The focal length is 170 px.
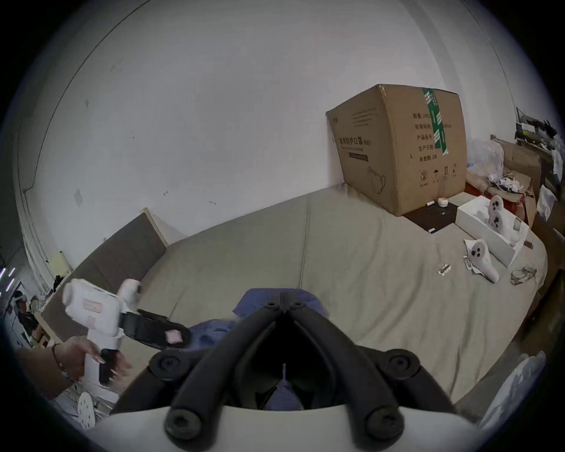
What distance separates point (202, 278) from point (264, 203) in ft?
2.211

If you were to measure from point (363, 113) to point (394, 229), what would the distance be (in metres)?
0.467

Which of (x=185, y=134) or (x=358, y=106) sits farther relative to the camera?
(x=185, y=134)

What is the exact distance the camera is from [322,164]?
1.043 m

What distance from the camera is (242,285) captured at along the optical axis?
519 millimetres

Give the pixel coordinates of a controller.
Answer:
[496, 221]

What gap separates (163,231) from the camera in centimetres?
118.5

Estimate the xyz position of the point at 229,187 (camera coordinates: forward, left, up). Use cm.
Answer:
(107.7, 35.7, 26.0)

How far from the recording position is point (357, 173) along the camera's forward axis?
837 millimetres

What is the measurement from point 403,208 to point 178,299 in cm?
96.6

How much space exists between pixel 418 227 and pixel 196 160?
4.099ft

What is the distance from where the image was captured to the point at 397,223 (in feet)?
1.708

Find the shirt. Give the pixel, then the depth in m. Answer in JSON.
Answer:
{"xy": [250, 301], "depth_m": 0.427}

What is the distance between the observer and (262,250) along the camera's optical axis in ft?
2.194

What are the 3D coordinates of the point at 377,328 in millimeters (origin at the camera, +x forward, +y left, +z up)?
(261, -194, -207)

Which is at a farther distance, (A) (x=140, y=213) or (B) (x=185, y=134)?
(A) (x=140, y=213)

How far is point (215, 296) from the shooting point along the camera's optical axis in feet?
1.662

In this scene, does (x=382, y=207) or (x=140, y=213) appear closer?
(x=382, y=207)

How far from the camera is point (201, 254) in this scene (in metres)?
0.827
